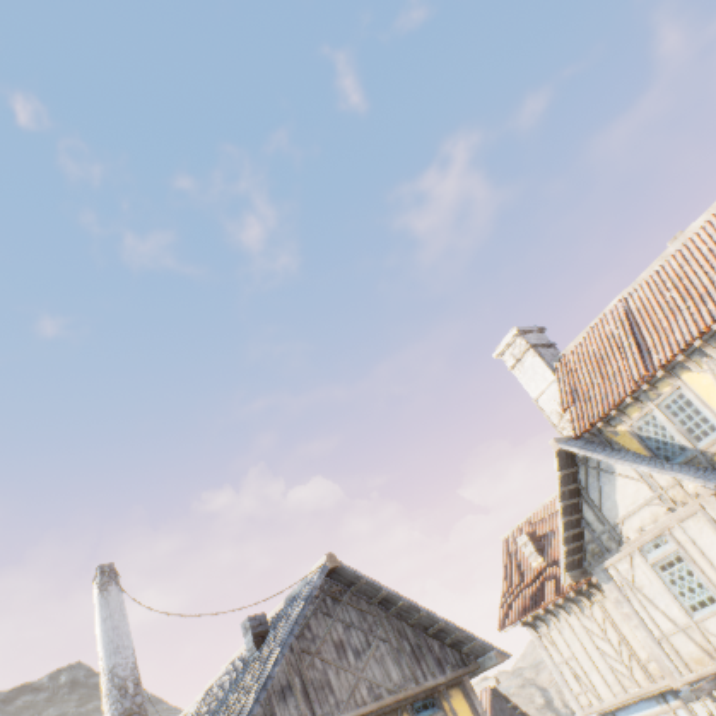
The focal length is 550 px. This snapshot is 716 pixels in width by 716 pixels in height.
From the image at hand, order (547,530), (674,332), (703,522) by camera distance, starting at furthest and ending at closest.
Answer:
(547,530) > (674,332) > (703,522)

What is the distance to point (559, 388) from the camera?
18221 millimetres

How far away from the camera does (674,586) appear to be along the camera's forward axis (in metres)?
14.2

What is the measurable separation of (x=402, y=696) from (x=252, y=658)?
365 cm

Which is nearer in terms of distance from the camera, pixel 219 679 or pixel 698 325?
pixel 698 325

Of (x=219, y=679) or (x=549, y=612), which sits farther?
(x=549, y=612)

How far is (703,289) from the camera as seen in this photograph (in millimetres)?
14857

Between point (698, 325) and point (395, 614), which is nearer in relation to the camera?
point (395, 614)

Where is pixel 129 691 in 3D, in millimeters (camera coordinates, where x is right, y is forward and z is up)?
(-5965, 13192, -8630)

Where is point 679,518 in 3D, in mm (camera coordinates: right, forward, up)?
(7398, 14047, -3848)

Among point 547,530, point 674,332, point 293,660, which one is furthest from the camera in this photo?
point 547,530

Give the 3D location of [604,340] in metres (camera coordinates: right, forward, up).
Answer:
(7.12, 17.55, 0.45)

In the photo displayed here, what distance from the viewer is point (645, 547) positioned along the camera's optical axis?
1477 centimetres

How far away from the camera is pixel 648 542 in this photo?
14.7 metres

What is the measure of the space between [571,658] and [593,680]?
787 millimetres

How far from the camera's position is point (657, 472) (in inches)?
546

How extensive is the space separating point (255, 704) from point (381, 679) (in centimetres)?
325

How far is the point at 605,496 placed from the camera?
15796mm

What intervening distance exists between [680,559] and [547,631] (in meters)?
6.29

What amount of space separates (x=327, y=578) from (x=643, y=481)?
8.42 meters

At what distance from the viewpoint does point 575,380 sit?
17.8m

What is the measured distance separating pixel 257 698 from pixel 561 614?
12036 mm

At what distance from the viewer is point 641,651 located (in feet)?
53.1
